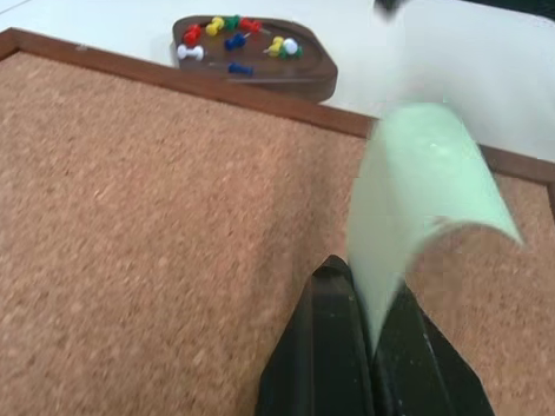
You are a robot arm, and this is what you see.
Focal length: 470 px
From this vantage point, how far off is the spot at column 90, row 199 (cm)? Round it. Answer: 16 cm
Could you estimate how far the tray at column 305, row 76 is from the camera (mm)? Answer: 257 mm
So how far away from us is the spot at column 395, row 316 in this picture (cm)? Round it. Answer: 7 cm
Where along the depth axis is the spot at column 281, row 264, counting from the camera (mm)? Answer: 148 mm
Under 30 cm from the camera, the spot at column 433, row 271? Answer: Yes
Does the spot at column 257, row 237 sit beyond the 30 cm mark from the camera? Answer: No
